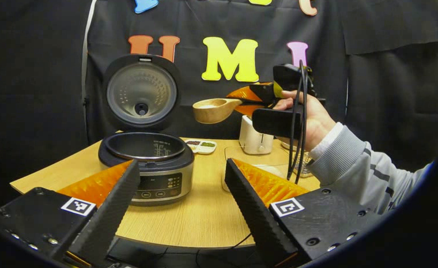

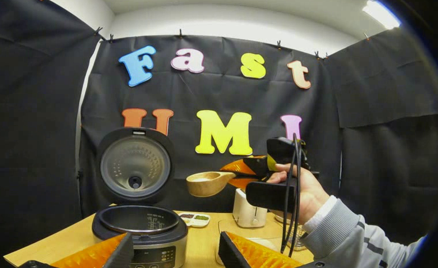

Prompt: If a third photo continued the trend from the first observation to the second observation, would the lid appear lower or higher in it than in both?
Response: lower

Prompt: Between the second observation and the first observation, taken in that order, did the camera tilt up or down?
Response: down

